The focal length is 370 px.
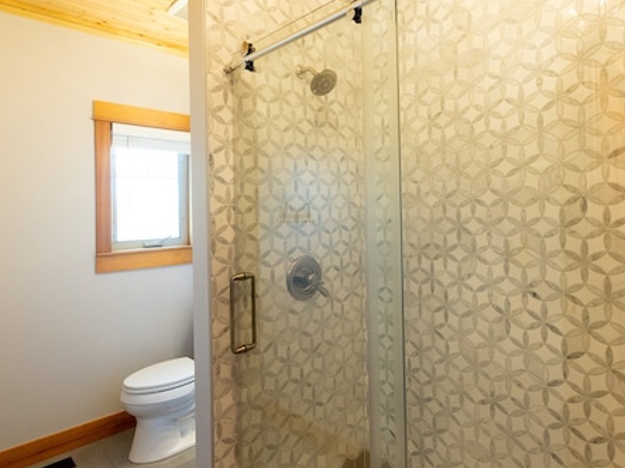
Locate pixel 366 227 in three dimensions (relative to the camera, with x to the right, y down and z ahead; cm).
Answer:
(20, -3, 131)

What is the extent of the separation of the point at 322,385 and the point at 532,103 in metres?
1.27

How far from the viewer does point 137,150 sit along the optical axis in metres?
2.58

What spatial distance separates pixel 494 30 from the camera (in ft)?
3.91

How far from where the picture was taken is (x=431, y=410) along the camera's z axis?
1500 mm

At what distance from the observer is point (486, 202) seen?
126cm

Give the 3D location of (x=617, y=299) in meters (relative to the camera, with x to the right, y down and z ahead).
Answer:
(0.89, 0.19, 1.00)

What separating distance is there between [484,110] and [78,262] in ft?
7.78

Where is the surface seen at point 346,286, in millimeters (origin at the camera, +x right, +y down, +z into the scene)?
(141, 203, 1456)

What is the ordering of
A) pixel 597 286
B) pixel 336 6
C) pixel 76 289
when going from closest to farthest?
pixel 597 286 → pixel 336 6 → pixel 76 289

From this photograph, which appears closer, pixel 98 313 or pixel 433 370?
pixel 433 370

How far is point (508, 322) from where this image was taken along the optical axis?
1239mm

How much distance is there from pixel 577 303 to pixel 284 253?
3.25 ft

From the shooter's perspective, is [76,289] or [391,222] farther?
[76,289]

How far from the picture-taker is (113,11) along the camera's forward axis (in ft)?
7.13

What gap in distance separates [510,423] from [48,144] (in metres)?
2.67

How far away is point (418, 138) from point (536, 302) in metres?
0.74

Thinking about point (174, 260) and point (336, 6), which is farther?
point (174, 260)

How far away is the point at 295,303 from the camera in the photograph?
1.45 m

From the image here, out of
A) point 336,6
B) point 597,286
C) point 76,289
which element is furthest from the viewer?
point 76,289

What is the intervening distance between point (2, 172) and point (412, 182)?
7.11 ft

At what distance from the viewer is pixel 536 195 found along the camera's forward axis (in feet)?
3.71

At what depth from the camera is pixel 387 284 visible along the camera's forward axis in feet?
3.98
